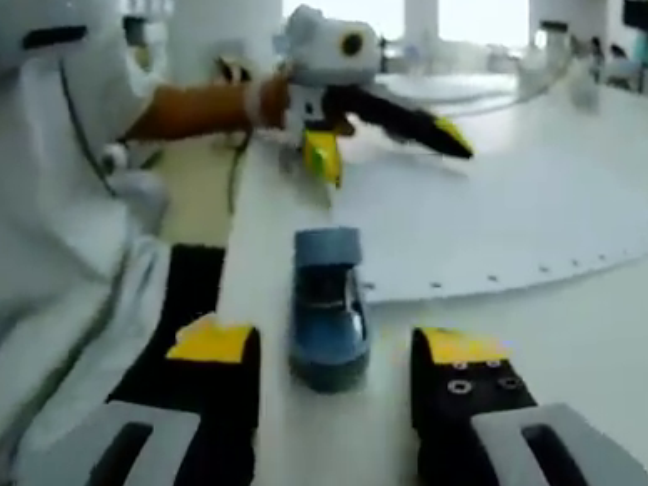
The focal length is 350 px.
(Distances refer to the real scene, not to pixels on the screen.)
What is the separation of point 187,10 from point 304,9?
465.3 cm

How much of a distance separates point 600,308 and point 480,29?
5288 mm

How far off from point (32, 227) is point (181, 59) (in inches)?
183.28

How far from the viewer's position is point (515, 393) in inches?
2.88

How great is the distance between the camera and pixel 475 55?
4.058 metres

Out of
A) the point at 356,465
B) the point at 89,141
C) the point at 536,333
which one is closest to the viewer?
the point at 356,465

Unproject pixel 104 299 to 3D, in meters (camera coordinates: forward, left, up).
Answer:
(0.276, 0.197, -0.062)

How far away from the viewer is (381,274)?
179 millimetres

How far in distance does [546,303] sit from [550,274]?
2.4cm

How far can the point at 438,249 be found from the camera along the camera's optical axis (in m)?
0.194

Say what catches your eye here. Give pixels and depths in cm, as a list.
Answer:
- small blue hole punch (329, 304): 12.3 cm
- white paper sheet (510, 222): 20.9 cm

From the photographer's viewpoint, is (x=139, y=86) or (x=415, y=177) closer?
(x=415, y=177)

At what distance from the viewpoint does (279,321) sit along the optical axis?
0.155 metres

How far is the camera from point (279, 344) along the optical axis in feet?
0.469

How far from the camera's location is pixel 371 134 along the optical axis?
403 millimetres

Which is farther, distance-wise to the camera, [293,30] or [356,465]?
[293,30]

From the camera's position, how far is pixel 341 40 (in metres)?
0.273

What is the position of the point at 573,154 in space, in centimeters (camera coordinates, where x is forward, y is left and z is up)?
(30.8, -27.2, 8.2)
